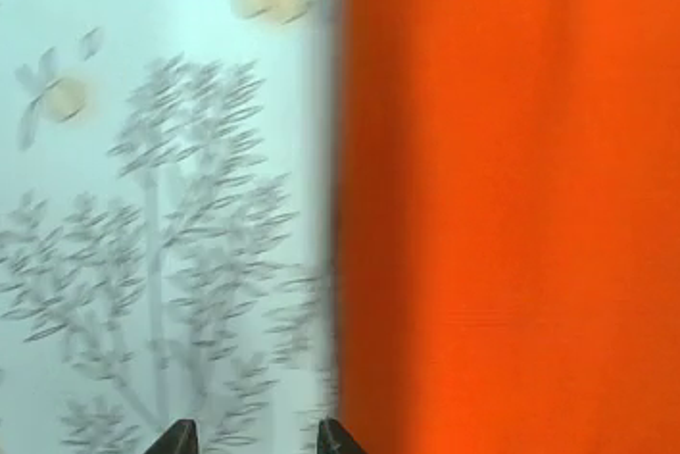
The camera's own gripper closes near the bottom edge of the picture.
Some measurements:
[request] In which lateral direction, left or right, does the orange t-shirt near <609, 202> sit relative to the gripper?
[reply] Right for the orange t-shirt near <609, 202>.
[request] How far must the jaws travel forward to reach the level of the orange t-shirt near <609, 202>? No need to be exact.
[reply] Roughly 7cm ahead of the tips.
